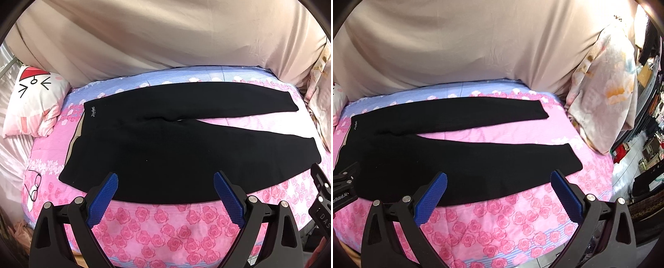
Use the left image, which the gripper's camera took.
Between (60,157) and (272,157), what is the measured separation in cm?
68.3

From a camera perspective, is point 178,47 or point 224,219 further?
point 178,47

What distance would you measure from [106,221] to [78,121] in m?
0.392

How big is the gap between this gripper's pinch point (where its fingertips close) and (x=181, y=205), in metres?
0.166

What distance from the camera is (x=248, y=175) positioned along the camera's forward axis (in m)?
0.253

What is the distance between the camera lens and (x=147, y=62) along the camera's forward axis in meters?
0.469

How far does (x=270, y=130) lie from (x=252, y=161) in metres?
0.145

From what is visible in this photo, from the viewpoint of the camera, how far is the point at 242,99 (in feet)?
1.185

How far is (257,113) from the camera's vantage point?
1.122 feet

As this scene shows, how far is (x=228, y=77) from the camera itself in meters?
0.461

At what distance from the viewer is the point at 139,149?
314mm

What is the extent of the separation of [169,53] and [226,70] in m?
0.271

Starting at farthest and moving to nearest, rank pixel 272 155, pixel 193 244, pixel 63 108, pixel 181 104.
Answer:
pixel 63 108
pixel 181 104
pixel 272 155
pixel 193 244

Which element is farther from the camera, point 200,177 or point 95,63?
point 95,63

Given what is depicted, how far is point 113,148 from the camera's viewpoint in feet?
1.049

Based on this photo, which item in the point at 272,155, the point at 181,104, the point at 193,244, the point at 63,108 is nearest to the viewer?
the point at 193,244

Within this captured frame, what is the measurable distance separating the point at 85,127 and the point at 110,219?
0.307 metres

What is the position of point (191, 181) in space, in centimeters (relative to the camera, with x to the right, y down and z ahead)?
(5.7, 9.6, 26.8)

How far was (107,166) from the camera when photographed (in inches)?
11.61

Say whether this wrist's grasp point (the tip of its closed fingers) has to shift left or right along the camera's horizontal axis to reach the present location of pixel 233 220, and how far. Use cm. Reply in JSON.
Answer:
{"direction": "right", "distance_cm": 4.7}

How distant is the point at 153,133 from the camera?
0.334m

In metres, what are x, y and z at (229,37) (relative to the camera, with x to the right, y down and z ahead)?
(0.220, -0.352, 0.300)

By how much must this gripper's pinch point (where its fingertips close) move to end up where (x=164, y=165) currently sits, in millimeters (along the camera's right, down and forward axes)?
(-4, 30, 162)

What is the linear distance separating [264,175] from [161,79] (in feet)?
1.649

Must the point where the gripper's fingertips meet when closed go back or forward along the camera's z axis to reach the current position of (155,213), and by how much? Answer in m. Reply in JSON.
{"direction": "forward", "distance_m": 0.114}

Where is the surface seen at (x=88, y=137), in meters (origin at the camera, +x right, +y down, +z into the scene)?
(-0.239, -0.003, 0.343)

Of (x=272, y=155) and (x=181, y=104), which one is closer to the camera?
(x=272, y=155)
